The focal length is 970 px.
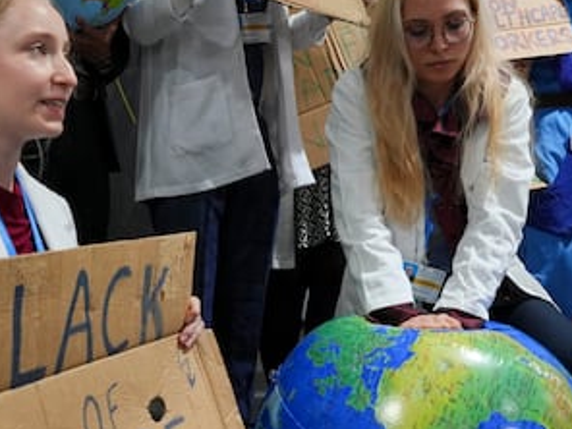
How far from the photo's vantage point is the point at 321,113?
2.94 m

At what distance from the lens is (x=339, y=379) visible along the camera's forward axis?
1703 millimetres

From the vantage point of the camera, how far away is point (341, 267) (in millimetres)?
3090

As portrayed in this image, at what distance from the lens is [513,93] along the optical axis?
7.45ft

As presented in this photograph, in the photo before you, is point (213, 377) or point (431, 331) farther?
point (431, 331)

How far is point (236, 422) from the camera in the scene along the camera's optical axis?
1400mm

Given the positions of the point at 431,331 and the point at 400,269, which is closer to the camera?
the point at 431,331

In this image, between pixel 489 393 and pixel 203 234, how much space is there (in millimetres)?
972

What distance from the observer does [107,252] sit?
1199 millimetres

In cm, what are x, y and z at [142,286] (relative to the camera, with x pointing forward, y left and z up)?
(128, 19, -10)

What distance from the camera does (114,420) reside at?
1.18 meters

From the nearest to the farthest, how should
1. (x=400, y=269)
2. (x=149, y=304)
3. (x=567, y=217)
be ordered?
1. (x=149, y=304)
2. (x=400, y=269)
3. (x=567, y=217)

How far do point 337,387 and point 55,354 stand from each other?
2.27ft

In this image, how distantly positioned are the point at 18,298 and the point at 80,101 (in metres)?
1.64

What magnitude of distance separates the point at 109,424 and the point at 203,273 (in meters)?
1.20

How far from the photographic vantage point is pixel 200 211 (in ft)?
7.77

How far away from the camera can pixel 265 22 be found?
8.29ft

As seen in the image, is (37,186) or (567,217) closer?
(37,186)

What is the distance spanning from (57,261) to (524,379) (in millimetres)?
897

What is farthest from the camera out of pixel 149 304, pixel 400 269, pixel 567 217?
pixel 567 217

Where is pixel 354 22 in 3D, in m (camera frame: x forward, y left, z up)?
(2.60, -0.18, 0.51)

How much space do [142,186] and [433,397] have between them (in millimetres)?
1070

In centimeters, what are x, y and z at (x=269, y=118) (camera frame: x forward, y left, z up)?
(255, 4, 25)
